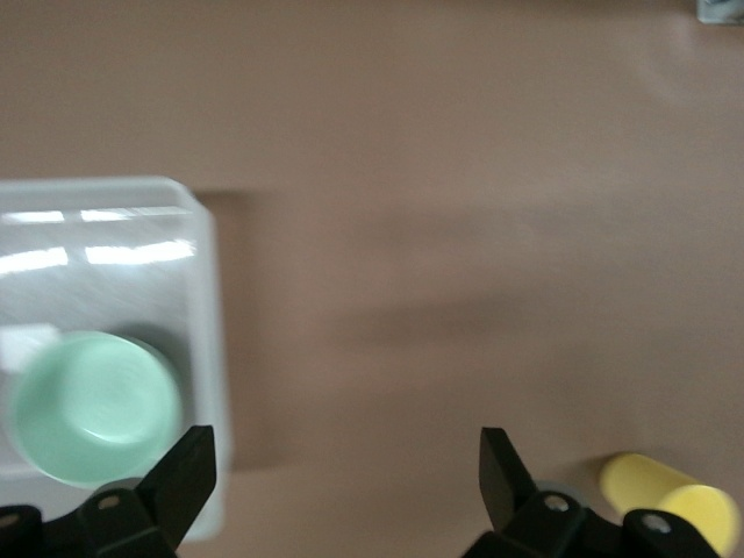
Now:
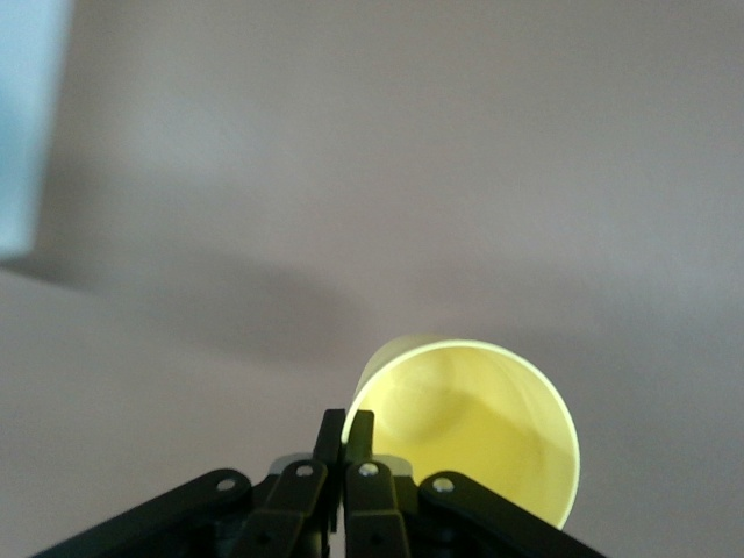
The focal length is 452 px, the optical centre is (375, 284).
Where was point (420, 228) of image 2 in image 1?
[523, 324]
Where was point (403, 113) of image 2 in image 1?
[489, 247]
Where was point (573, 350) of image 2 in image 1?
[650, 370]
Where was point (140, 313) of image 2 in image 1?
[332, 462]
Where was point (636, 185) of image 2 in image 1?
[657, 244]
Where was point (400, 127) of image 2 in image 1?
[489, 257]
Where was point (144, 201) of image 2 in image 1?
[313, 376]
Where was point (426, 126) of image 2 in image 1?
[507, 251]
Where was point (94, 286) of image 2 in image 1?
[289, 455]
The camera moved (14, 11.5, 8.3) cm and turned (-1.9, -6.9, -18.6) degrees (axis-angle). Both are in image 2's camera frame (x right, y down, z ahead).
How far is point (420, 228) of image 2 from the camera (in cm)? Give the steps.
Same point in image 1: (523, 324)
Lens distortion: small
Without the rotation = (523, 324) rotated by (1.9, 6.9, 18.6) degrees = (565, 367)
Parallax in x = 565 − 420 = 145 px
Pixels from centre = 565 − 375 = 190 px
Depth = (focal length × move right − pixels from centre × move ahead) ÷ parallax = (452 × 14 − 190 × 8.3) ÷ 145 = (6328 − 1577) ÷ 145 = 4751 ÷ 145 = 32.8 cm
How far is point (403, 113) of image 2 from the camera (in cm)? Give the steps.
Same point in image 1: (489, 247)
Lens distortion: small
Without the rotation = (489, 247) rotated by (1.9, 6.9, 18.6) degrees = (557, 279)
Parallax in y = 279 − 113 = 166 px
Pixels from centre = 279 − 284 = -5 px
Depth = (focal length × move down − pixels from centre × move ahead) ÷ parallax = (452 × 11.5 − (-5) × 8.3) ÷ 166 = (5198 − (-41.5)) ÷ 166 = 5239.5 ÷ 166 = 31.6 cm
